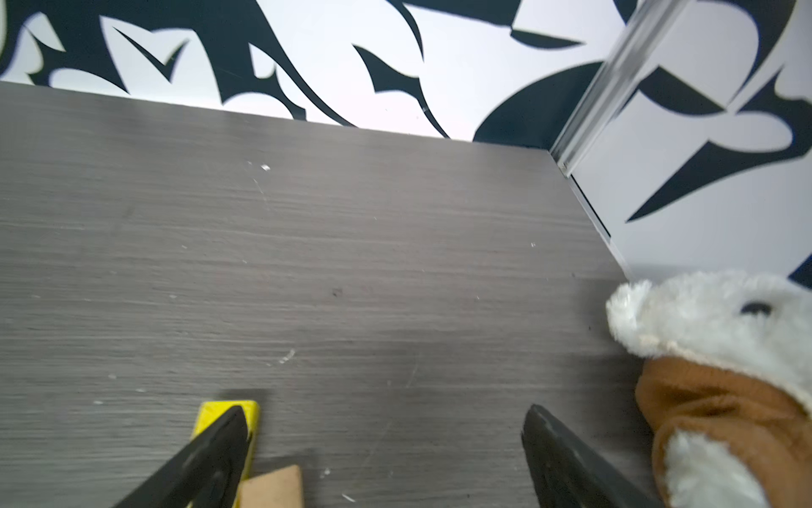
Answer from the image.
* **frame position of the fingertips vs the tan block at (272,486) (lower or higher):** higher
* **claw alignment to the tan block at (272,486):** 6.4 centimeters to the left; 8.0 centimeters down
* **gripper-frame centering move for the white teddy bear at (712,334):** 20.8 centimeters to the right; 3.7 centimeters down
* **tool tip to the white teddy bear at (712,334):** 22.7 centimeters
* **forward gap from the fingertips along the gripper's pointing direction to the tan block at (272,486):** 2.0 centimeters
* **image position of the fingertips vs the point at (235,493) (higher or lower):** higher
